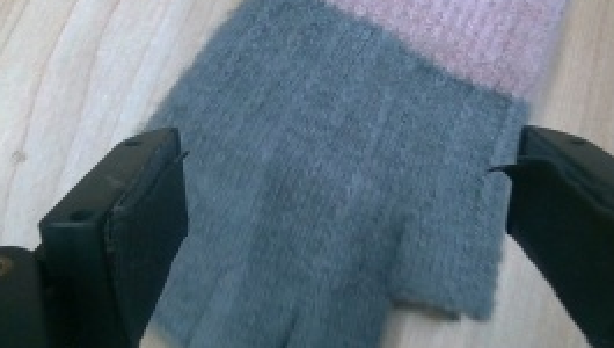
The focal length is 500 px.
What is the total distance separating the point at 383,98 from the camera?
6.35 inches

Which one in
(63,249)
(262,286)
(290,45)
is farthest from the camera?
(290,45)

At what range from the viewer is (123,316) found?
7.5cm

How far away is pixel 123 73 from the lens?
0.541 feet

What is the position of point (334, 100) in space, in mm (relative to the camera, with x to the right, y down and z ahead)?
(9, -23, 159)

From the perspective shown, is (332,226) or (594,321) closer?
(594,321)

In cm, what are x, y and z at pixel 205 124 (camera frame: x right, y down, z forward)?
(-3.1, -1.5, 15.4)

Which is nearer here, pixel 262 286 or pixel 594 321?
pixel 594 321

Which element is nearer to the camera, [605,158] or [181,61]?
[605,158]

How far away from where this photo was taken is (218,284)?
144 mm

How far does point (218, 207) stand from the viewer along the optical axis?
0.489 ft

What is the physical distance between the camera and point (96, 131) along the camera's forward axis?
0.160 meters

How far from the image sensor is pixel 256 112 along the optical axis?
0.516 ft

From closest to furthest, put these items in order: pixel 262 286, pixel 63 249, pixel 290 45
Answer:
pixel 63 249
pixel 262 286
pixel 290 45

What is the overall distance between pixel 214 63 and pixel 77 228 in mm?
102

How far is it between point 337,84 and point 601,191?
9.6 cm

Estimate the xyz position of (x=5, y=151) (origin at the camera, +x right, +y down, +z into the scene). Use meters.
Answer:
(-0.093, -0.007, 0.157)

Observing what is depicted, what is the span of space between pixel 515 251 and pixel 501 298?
0.015 m

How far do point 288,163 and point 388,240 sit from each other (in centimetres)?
3.8

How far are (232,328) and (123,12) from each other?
0.110 m

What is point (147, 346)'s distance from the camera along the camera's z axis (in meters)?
0.145

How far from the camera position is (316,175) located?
15.2 centimetres

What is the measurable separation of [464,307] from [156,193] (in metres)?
0.099
